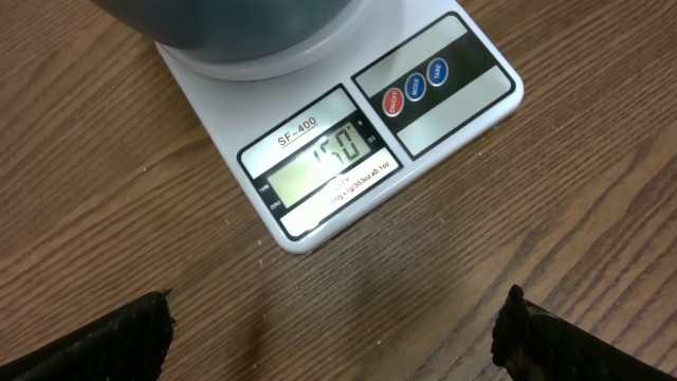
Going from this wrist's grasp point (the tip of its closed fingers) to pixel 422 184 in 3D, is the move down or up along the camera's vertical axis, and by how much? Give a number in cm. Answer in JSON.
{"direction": "up", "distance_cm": 3.7}

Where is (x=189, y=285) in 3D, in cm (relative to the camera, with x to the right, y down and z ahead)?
(-8.2, 5.1, 18.6)

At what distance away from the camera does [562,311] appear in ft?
0.534

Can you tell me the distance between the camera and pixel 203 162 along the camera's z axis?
0.668 feet

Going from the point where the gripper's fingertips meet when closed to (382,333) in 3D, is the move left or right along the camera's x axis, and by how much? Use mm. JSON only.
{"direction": "right", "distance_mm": 22}

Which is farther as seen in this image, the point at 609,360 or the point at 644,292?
the point at 644,292

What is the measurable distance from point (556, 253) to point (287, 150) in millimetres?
145

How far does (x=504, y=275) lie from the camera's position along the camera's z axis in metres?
0.169

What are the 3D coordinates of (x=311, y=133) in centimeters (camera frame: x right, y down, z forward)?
(-1.5, -3.0, 17.8)

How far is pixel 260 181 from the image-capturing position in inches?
6.93

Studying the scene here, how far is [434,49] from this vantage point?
182 mm

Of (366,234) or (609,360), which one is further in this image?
(366,234)

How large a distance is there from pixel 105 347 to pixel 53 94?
23.8 cm

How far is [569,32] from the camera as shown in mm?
197

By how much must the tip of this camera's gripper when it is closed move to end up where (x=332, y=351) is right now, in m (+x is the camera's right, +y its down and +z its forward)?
(-0.003, 0.046, 0.074)

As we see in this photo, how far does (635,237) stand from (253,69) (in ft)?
0.680

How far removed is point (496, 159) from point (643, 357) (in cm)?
11.1

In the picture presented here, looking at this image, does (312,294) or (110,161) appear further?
(110,161)

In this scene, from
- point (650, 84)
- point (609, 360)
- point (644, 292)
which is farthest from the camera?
point (650, 84)

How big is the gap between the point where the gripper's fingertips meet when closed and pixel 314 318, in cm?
8.6

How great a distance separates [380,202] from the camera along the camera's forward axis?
0.582ft

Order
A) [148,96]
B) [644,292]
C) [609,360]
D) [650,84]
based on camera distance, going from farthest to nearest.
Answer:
[148,96]
[650,84]
[644,292]
[609,360]

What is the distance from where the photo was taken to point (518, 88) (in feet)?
0.579

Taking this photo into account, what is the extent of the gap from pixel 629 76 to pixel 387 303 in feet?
0.593

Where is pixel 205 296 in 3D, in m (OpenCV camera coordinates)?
(-0.072, 0.057, 0.183)

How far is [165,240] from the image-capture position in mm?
194
